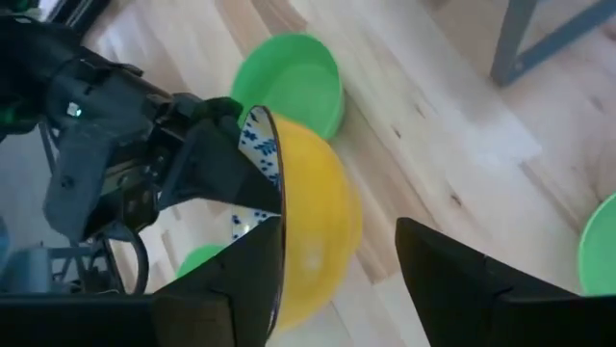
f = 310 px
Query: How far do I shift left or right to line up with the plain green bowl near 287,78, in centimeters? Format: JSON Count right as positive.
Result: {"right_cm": -3.6}
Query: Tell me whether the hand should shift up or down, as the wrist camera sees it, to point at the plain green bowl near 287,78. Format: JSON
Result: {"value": "up"}
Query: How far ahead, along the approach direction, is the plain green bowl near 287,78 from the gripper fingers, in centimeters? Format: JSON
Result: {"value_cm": 25.5}
